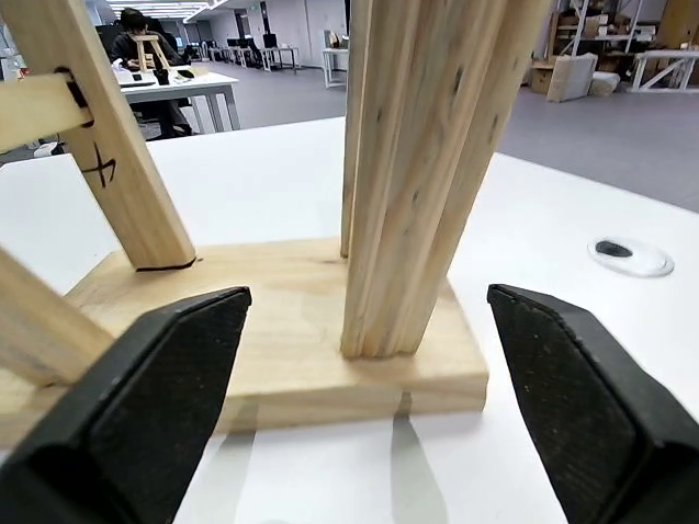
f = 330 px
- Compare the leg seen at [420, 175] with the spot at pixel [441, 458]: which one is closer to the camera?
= leg seen at [420, 175]
